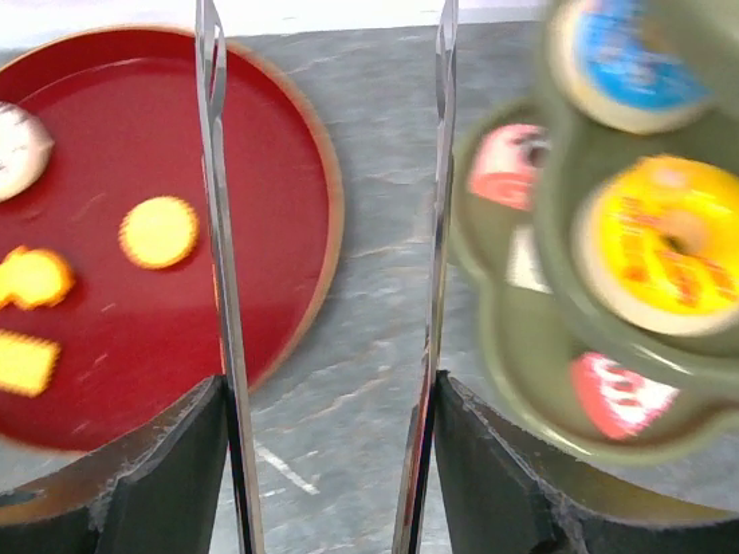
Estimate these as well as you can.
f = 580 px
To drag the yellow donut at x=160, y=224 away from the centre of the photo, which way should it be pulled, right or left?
left
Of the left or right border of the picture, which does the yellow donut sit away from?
right
